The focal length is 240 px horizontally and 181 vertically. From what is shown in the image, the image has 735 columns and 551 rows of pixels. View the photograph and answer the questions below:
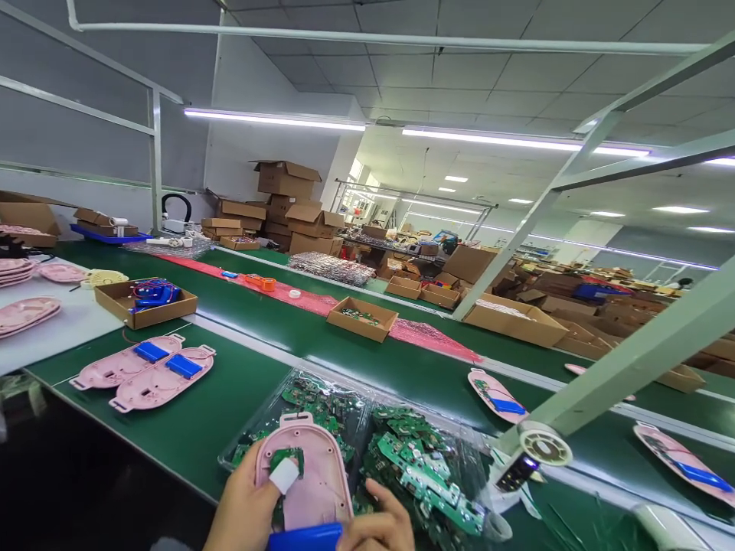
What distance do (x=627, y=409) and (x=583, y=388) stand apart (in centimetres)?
66.3

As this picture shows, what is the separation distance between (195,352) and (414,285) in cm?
120.8

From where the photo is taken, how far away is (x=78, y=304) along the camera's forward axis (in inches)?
19.93

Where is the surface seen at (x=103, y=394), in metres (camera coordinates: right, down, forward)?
(-0.487, 0.296, 0.346)

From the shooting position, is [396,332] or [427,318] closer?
[396,332]

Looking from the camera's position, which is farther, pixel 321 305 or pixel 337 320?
pixel 321 305

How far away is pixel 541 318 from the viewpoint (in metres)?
1.450

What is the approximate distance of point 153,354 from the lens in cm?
44.0

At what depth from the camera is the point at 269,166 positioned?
248.0cm

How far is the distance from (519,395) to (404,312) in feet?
2.011

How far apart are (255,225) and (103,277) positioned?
249.3 cm

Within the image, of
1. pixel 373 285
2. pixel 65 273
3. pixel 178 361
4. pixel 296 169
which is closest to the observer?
pixel 178 361

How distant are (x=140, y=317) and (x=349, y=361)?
97.7cm

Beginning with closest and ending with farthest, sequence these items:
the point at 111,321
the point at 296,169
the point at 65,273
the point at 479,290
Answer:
the point at 111,321 → the point at 65,273 → the point at 479,290 → the point at 296,169

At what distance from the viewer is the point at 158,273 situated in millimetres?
1098

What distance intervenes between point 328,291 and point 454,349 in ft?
2.392

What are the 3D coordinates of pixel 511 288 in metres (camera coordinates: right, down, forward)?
(2.216, 0.278, 4.504)

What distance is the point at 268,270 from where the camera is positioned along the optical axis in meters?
1.435

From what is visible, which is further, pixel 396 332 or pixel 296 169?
pixel 296 169

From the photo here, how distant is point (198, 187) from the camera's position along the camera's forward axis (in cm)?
239.7

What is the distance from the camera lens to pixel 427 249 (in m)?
3.896

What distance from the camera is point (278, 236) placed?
292.7cm

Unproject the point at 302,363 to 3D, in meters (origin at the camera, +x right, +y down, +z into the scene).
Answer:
(-0.166, 0.297, 0.585)
